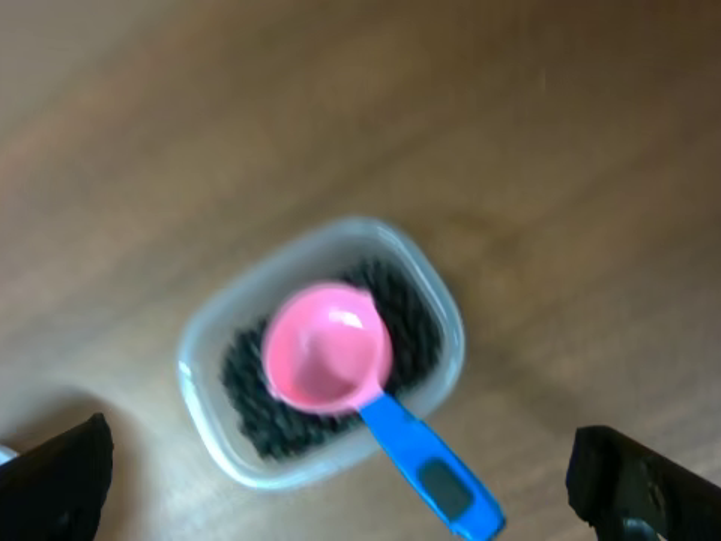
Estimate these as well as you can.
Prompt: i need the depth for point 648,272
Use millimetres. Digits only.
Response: 307

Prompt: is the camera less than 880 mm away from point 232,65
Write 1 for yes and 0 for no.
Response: 1

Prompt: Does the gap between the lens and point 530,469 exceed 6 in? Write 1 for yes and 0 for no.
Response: 1

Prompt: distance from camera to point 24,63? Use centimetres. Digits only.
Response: 47.0

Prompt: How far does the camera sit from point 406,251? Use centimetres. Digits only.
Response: 26.9

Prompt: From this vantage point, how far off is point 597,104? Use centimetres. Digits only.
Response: 33.5

